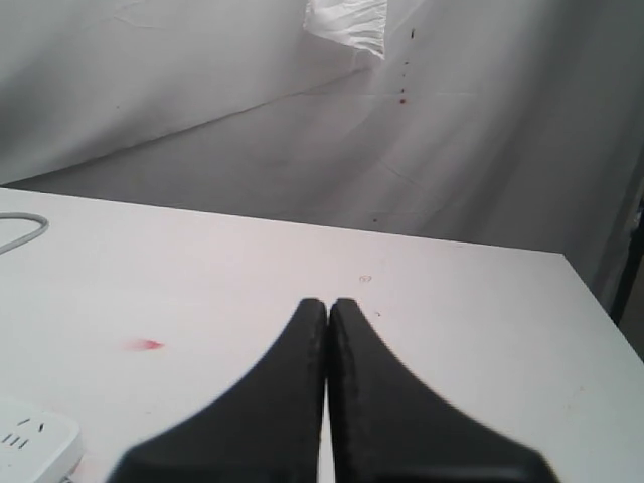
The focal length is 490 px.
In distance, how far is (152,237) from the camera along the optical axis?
24.31 inches

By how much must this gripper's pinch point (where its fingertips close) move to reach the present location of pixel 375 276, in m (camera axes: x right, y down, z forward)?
(0.063, 0.032, 0.468)

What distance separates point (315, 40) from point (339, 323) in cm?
80.0

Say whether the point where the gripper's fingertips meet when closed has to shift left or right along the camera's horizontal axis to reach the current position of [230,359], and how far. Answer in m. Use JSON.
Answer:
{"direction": "left", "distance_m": 0.081}

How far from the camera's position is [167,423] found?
0.37 m

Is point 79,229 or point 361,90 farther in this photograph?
point 361,90

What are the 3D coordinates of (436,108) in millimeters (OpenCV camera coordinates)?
(202, -197, 873)

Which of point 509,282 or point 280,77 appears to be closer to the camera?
point 509,282

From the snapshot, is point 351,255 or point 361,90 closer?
point 351,255

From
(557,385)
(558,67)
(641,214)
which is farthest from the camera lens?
(641,214)

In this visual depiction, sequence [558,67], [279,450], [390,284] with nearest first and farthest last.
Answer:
[279,450], [390,284], [558,67]

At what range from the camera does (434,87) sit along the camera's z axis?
858 mm

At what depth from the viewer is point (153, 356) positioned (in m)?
0.43

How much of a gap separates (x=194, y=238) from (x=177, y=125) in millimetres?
354

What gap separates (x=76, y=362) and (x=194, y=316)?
0.11 m

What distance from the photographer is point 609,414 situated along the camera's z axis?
423mm

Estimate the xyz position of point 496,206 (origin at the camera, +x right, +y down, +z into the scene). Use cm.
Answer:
(33.4, -2.6, 94.9)

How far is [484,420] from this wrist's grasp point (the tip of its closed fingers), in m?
0.34

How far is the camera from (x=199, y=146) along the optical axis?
36.33 inches

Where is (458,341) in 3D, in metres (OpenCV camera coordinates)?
(0.135, 0.119, 0.491)

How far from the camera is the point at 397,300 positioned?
0.55 metres

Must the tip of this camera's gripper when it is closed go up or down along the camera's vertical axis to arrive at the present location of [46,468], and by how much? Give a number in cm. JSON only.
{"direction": "down", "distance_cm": 11.2}

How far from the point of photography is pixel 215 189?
962 mm

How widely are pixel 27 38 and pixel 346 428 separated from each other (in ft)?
3.14

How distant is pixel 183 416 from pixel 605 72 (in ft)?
2.74

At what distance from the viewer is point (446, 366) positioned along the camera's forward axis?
0.46 metres

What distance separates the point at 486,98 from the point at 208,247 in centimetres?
54.9
